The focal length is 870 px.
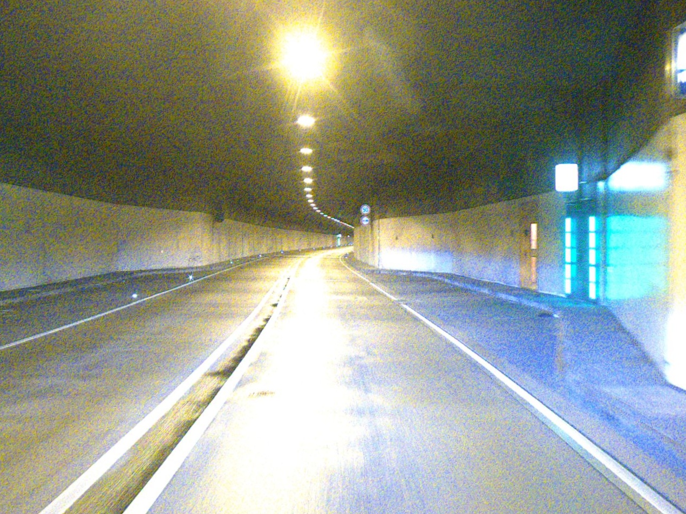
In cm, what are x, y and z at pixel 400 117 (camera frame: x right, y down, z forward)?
(167, -383, 2497)

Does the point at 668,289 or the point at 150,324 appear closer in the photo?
the point at 668,289

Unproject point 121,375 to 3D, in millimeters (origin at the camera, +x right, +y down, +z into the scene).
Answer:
(-2558, 1310, 10210)

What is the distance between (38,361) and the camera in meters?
11.4

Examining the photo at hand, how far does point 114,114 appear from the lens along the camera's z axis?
2530cm

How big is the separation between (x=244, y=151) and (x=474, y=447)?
30.5 metres

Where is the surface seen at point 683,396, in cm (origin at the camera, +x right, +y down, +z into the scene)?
(308, 121, 780)

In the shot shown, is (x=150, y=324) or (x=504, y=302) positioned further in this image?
(x=504, y=302)

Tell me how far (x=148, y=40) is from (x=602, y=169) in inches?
386

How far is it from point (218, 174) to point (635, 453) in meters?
45.3

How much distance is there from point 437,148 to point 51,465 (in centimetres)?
2899

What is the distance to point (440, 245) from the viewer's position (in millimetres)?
39893

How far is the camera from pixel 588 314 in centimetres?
1548

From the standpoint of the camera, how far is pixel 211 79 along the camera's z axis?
19171 mm

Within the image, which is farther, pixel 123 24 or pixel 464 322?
pixel 464 322

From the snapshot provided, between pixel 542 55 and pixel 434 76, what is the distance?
3029 millimetres

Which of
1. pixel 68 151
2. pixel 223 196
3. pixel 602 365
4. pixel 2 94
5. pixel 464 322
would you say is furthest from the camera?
pixel 223 196

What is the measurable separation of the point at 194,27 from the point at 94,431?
29.7 ft

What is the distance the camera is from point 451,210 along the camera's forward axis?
3865 centimetres

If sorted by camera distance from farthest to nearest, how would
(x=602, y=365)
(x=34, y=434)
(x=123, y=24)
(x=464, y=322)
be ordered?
(x=464, y=322) > (x=123, y=24) > (x=602, y=365) > (x=34, y=434)

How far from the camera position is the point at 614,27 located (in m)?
14.4

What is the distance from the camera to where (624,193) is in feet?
49.9

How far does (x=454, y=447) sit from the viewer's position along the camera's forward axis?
6.67 meters
